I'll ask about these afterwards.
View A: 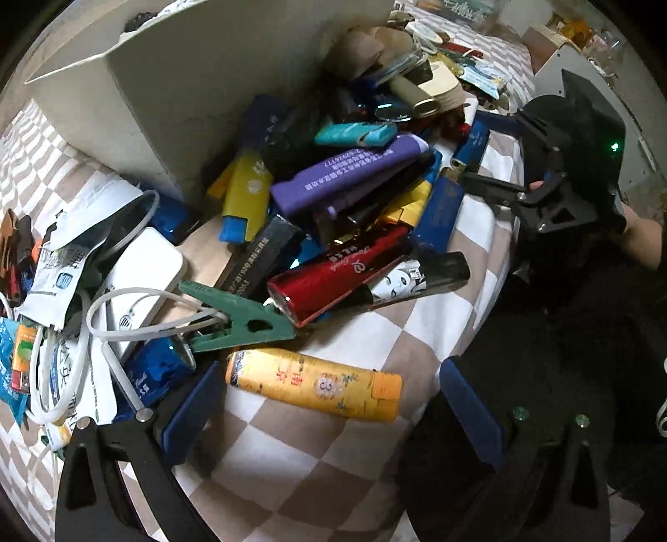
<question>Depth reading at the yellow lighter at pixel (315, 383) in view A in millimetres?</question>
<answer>~104mm</answer>
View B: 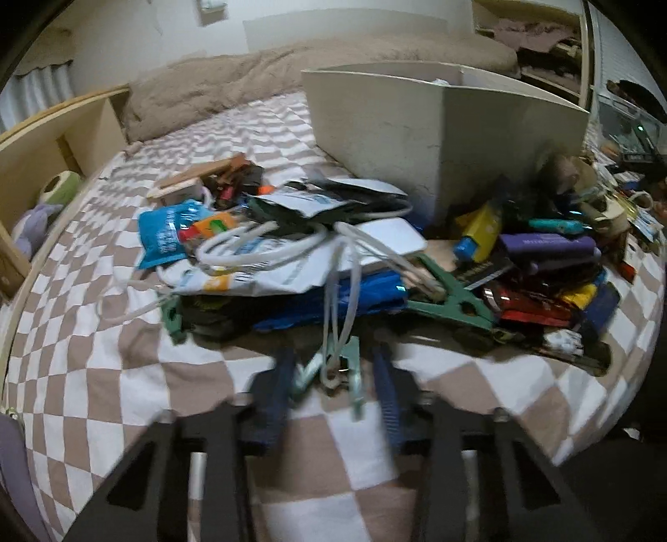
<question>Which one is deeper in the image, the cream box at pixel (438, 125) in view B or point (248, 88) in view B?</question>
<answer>Point (248, 88) in view B</answer>
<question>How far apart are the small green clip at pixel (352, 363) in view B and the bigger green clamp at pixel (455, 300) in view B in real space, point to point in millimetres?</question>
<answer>~57mm</answer>
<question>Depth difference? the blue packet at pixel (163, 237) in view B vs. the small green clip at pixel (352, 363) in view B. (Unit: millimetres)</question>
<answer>~71mm</answer>
